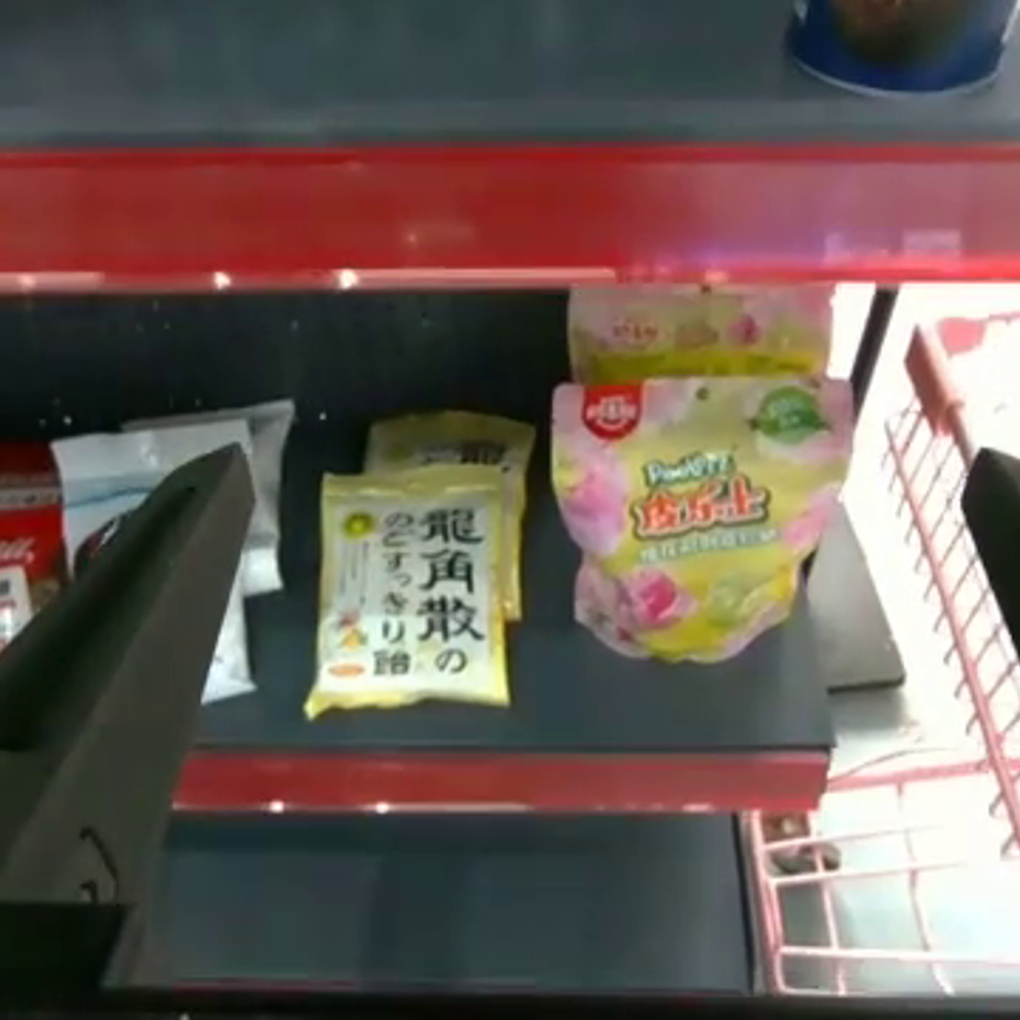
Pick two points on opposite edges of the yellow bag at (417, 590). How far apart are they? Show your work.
Actual size ~ 12.0 cm
Edges: (321, 593), (493, 588)
Apparent size = sqrt((493 - 321)**2 + (593 - 588)**2) = 172 px
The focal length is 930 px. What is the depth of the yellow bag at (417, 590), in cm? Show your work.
Distance = focal length * actual size / apparent size = 930 * 12.0 / 172 = 64.9 cm
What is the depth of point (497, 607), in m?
0.646
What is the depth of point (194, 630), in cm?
10.2
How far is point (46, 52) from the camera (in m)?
0.303
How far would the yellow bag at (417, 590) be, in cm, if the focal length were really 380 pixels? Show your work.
Distance = focal length * actual size / apparent size = 380 * 12.0 / 172 = 26.5 cm
